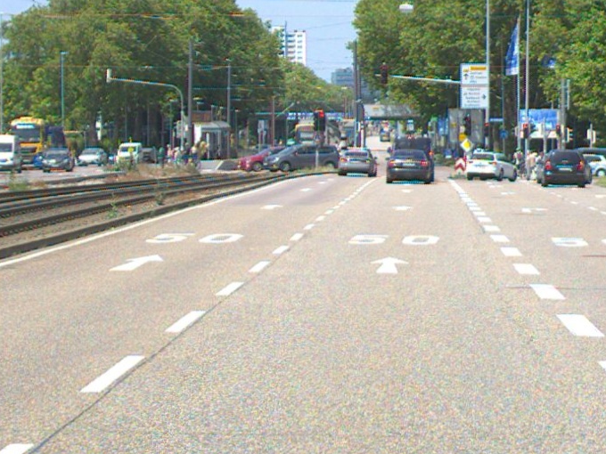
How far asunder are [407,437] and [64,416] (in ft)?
7.16

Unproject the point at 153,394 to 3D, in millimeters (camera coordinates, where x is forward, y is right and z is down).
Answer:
(18523, -900, 1008)

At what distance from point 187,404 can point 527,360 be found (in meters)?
4.46

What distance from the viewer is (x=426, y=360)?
2151 centimetres

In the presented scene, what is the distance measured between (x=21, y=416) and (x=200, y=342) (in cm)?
610

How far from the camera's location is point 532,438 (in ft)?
53.1

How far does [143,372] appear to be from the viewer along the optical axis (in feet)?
65.7

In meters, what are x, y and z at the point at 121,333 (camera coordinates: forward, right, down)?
(24.27, -1.43, 0.83)

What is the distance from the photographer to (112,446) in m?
15.5

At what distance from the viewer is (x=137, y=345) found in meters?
23.0

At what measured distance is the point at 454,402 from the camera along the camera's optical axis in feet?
59.9

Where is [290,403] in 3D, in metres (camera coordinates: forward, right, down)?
(18.09, -0.08, 1.04)

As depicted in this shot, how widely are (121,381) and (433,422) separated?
2896 millimetres

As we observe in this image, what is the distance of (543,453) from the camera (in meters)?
15.4

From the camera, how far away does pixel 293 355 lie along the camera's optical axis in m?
22.1

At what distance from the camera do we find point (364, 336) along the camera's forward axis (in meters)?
24.4
